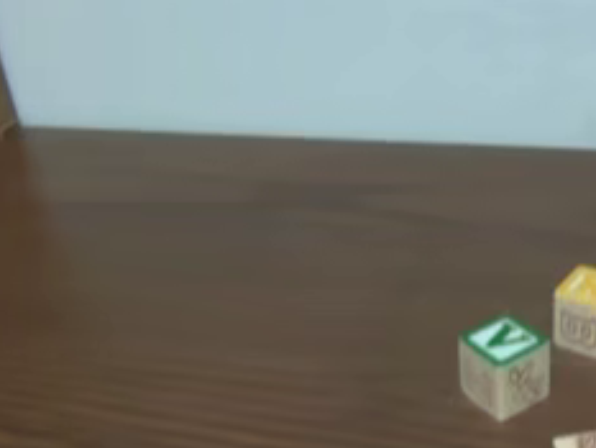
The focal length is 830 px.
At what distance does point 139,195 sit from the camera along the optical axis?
62.4 centimetres

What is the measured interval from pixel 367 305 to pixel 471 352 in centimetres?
10.5

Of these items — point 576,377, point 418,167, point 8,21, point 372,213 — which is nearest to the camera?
point 576,377

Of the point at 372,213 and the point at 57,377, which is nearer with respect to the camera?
the point at 57,377

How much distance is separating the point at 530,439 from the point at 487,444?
0.75 inches

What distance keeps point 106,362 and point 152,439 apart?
0.235 ft

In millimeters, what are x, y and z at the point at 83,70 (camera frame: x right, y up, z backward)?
(-172, 127, -742)

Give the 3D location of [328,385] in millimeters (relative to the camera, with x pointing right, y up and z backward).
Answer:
(16, -77, -401)

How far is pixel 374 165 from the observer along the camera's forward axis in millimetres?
623

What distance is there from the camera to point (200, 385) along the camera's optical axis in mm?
418

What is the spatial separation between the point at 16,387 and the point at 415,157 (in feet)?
1.04

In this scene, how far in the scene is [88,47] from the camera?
729mm

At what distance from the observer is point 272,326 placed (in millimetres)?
454

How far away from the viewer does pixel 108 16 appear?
708 mm

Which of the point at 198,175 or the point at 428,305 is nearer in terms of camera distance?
the point at 428,305

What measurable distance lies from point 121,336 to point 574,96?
35.2 cm

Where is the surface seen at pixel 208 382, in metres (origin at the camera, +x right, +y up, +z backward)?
(-0.041, -0.076, -0.417)

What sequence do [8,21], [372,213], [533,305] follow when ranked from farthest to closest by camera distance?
[8,21] → [372,213] → [533,305]

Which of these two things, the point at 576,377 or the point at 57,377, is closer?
the point at 576,377

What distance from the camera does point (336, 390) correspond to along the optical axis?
39.6cm

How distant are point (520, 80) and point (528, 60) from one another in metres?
0.02

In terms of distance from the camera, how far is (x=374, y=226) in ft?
1.76

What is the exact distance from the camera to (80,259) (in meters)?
0.55
